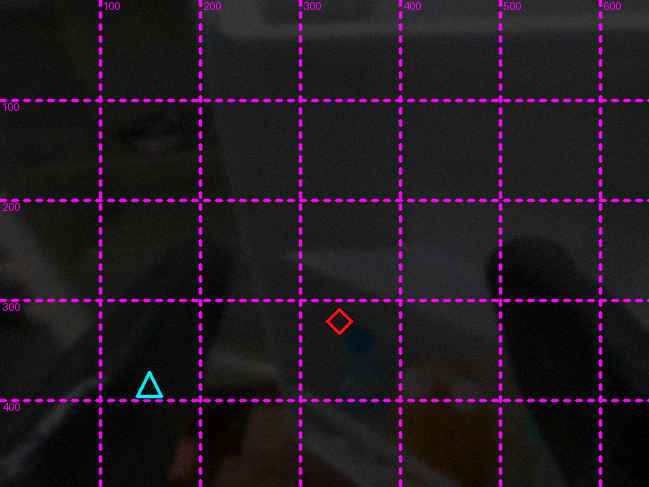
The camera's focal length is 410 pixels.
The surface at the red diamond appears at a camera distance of 50.6 cm.
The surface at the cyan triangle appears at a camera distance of 6.3 cm.
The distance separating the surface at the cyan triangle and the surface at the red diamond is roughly 45.2 cm.
